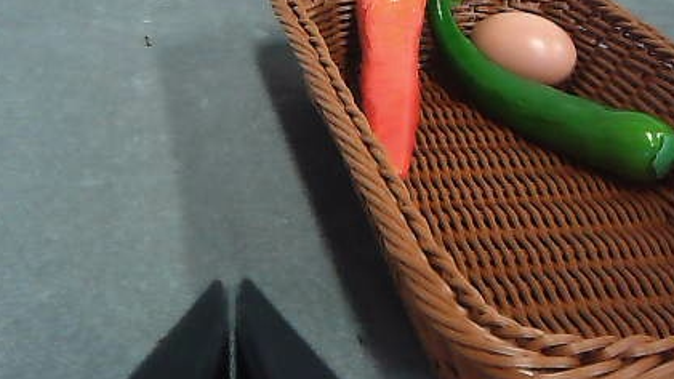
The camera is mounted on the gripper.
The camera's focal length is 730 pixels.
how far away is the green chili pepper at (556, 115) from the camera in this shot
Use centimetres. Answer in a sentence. The green chili pepper at (556, 115) appears at a camera distance of 36.0 cm.
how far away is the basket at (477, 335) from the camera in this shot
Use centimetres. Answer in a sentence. The basket at (477, 335) appears at a camera distance of 19.7 cm.
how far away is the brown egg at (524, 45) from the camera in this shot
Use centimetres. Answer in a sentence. The brown egg at (524, 45) appears at a camera distance of 40.7 cm.
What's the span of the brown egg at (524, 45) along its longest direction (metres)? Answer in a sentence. The real-world length of the brown egg at (524, 45) comes to approximately 0.058 m.
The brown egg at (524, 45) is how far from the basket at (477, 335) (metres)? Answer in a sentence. Between the basket at (477, 335) and the brown egg at (524, 45), the distance is 0.253 m.
